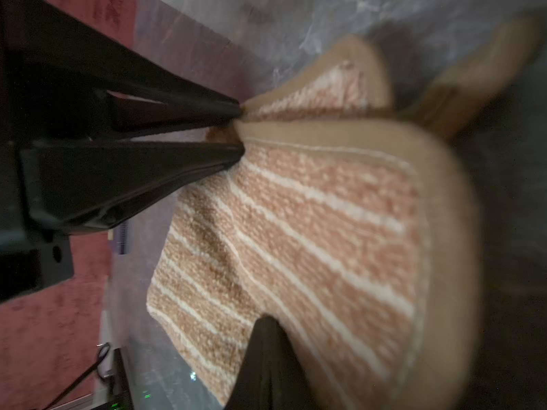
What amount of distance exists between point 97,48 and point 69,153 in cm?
4.1

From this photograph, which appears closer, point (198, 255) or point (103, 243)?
point (198, 255)

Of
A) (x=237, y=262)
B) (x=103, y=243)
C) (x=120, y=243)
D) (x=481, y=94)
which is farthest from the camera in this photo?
(x=103, y=243)

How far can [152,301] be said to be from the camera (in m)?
0.159

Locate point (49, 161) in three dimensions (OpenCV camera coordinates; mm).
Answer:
(-74, -13, 73)

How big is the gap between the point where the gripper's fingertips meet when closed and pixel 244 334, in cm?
1.4

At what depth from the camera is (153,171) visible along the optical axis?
9.3 cm

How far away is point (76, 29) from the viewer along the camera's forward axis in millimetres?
83

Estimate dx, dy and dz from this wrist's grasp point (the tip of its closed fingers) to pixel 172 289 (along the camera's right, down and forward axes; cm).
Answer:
(-6.3, 0.1, 5.1)

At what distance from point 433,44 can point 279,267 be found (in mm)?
82

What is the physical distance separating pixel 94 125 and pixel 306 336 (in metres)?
0.136

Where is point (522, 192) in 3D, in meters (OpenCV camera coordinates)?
(0.053, -0.003, 0.050)

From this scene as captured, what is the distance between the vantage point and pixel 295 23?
102 millimetres

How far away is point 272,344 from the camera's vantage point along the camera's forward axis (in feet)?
0.254

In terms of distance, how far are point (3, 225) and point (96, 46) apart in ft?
0.220

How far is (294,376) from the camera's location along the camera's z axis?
2.62 inches

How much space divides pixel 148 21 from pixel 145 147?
356 millimetres

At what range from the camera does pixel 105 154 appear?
0.272ft

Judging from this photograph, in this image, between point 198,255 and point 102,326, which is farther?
point 102,326

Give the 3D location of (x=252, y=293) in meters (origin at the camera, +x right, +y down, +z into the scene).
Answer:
(-0.010, 0.038, 0.107)

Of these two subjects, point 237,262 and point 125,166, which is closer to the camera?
point 125,166

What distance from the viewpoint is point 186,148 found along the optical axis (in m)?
0.101

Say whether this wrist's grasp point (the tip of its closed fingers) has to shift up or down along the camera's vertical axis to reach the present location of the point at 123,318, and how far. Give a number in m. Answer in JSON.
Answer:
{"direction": "down", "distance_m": 0.118}

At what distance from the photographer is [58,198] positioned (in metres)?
0.074

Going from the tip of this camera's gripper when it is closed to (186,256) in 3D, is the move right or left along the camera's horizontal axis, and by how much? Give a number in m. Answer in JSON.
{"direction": "left", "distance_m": 0.051}

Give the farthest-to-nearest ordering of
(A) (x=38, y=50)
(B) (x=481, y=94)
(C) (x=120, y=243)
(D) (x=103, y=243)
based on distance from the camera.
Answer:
1. (D) (x=103, y=243)
2. (C) (x=120, y=243)
3. (A) (x=38, y=50)
4. (B) (x=481, y=94)
